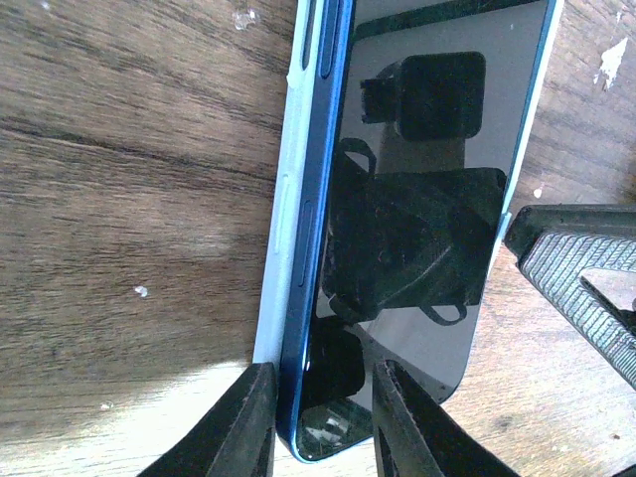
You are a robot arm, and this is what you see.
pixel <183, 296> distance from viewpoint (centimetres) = 9.1
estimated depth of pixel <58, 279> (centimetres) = 7.7
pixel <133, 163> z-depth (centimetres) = 7.7
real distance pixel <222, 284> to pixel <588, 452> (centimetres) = 31.7
